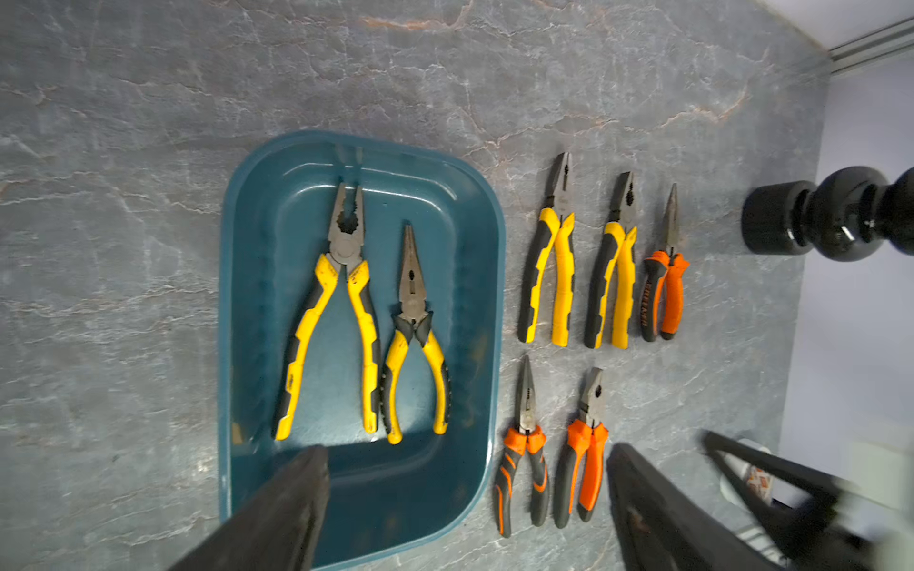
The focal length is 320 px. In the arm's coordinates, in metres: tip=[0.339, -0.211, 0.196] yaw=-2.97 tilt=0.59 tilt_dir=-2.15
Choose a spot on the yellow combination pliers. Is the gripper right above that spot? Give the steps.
Yellow combination pliers: at (347, 227)
Going straight down, the gripper lands at: (372, 341)
Error right in the picture ≈ -0.016 m
Error up in the picture ≈ 0.080 m
Picture right, in the arm's axes = (cos(yaw), sin(yaw)) = (cos(-2.97), sin(-2.97)) = (-0.985, -0.171)
Picture up, in the arm's axes = (-sin(yaw), cos(yaw)) = (0.171, -0.985)
Move = error right × picture right + error up × picture up = -0.016 × (-0.985, -0.171) + 0.080 × (0.171, -0.985) = (0.029, -0.076) m
Target = tip + move = (0.339, -0.211) + (0.029, -0.076) = (0.368, -0.287) m
Length of the move = √(0.029² + (-0.076)²) = 0.081 m
Lined up (within 0.02 m)? 0.081 ≥ 0.02, so no
